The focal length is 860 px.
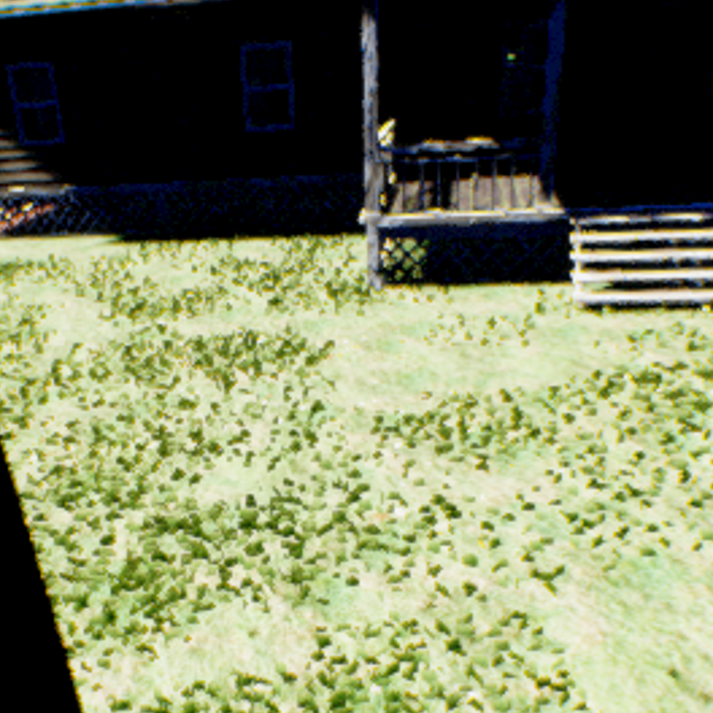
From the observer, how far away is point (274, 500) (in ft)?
24.1

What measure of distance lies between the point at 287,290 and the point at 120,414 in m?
5.48

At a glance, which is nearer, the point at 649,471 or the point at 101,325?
the point at 649,471

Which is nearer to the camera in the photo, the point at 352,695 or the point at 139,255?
the point at 352,695

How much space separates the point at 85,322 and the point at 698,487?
358 inches

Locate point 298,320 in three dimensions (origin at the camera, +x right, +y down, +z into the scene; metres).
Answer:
(-0.90, -0.45, 12.72)

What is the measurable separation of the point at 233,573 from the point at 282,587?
1.41 ft

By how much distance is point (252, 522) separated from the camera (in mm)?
6926

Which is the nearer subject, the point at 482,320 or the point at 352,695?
the point at 352,695

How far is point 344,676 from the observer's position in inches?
198

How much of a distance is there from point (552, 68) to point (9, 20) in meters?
11.5

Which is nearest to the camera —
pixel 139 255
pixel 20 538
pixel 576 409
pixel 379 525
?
pixel 20 538

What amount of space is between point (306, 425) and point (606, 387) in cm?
326

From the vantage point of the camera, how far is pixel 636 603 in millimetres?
5920

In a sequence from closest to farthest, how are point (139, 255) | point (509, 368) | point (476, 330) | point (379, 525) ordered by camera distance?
point (379, 525)
point (509, 368)
point (476, 330)
point (139, 255)

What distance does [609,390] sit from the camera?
31.3 ft

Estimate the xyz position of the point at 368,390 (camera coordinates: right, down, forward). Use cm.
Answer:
(9, 44, 991)

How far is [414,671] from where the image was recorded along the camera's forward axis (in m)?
5.21

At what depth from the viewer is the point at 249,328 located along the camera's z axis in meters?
12.4

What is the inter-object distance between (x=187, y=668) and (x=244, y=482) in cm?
267

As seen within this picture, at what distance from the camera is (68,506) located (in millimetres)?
7338

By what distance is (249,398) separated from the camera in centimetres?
980

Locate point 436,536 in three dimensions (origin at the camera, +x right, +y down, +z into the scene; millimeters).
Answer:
(605, 1444, 6785)
